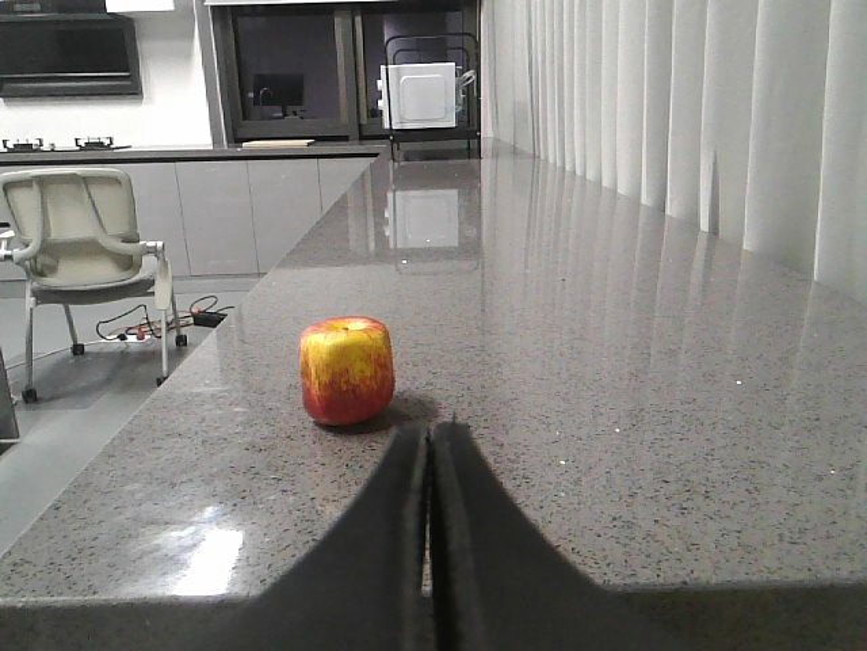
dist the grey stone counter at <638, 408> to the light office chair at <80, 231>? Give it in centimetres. 253.6 cm
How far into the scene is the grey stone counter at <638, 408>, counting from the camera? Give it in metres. 0.466 m
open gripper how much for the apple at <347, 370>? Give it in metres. 0.060 m
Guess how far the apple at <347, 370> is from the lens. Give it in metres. 0.431 m
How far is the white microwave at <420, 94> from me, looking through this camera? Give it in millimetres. 2749 mm
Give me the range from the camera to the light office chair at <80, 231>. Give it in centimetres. 251.1 cm
